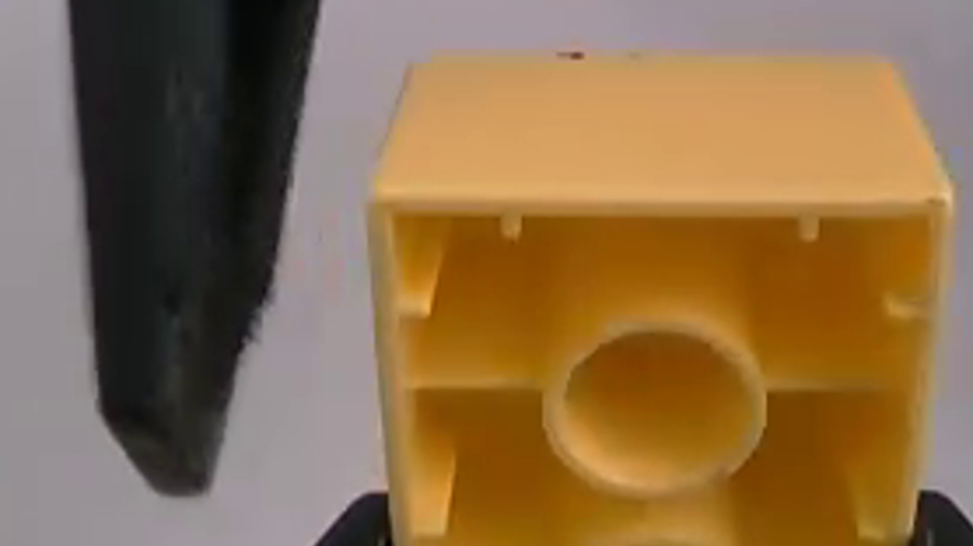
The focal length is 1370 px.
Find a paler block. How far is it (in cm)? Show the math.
Location: (663, 271)
Opposite edges: (386, 428), (922, 428)
Size in the image = 922 - 386 = 536 px
Physical size: about 3.1 cm
Depth = focal length * physical size / size in the image = 1370 * 3.1 / 536 = 7.9 cm
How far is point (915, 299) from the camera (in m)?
0.08
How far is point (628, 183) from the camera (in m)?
0.08
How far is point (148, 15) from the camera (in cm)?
8.1
